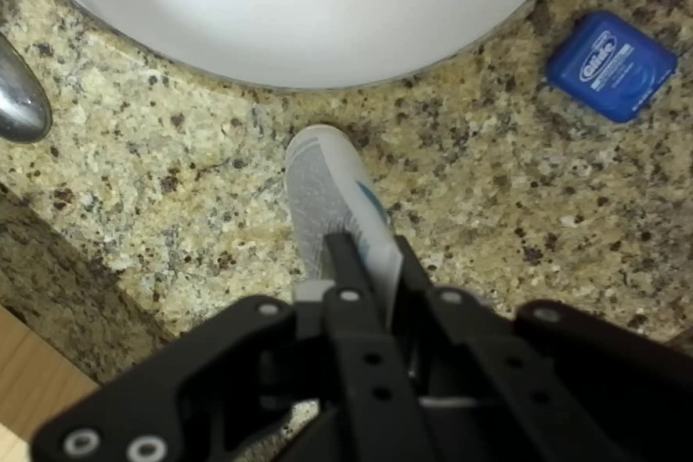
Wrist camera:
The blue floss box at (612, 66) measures 5.0cm across.
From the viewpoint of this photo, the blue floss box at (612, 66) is 28.4cm away.
